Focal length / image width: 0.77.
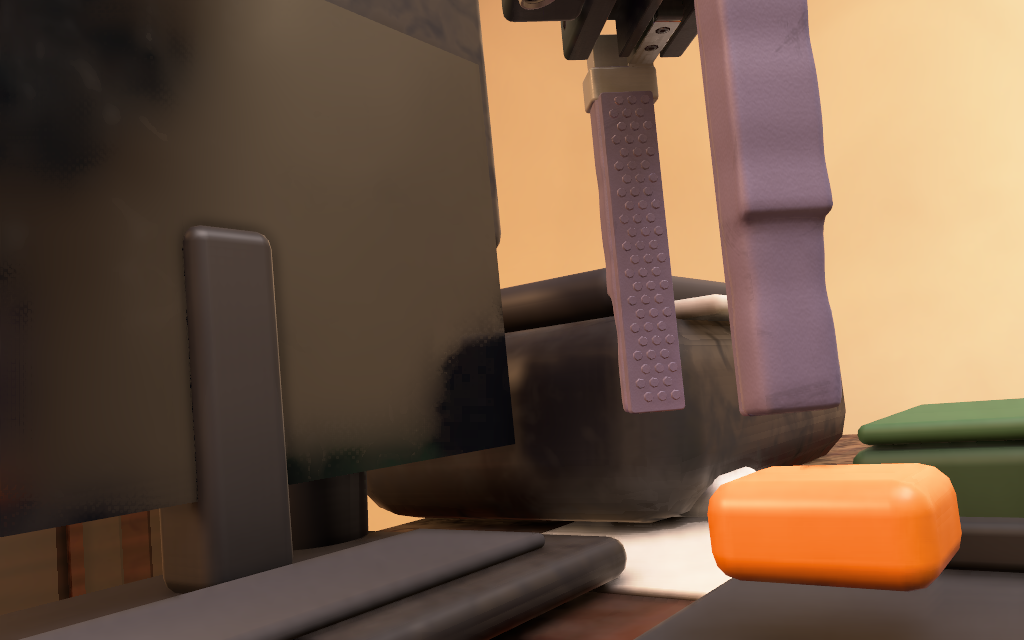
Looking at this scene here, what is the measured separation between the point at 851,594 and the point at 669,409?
84mm

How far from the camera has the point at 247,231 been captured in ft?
1.34

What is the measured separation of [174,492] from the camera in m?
0.36

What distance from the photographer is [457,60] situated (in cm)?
57.1

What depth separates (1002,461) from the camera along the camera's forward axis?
1.323 feet

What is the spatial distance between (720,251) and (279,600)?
1.15 m

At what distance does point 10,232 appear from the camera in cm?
32.3

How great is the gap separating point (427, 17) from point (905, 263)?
0.90m

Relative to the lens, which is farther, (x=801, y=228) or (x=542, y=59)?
(x=542, y=59)

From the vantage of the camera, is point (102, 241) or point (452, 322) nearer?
point (102, 241)

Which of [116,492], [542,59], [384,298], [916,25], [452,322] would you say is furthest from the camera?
[542,59]

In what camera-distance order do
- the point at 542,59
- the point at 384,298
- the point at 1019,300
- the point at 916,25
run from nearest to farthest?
the point at 384,298, the point at 1019,300, the point at 916,25, the point at 542,59

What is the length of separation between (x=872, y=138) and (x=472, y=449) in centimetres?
95.4

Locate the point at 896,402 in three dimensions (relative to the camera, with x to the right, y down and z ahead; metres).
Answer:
(0.568, 0.122, 1.177)

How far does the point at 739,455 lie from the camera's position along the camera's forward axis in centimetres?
58.9

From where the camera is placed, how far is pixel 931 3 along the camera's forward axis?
1.16 meters

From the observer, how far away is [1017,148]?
1.09 m

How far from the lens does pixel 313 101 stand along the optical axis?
1.507ft

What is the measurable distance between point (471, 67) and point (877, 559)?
1.579 ft

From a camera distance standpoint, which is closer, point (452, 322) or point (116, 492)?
point (116, 492)

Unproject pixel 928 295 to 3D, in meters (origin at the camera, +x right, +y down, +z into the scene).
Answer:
(0.603, -0.035, 1.153)

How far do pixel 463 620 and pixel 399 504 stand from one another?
368 mm

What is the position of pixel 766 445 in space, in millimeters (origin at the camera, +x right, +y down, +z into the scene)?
(202, 100, 633)
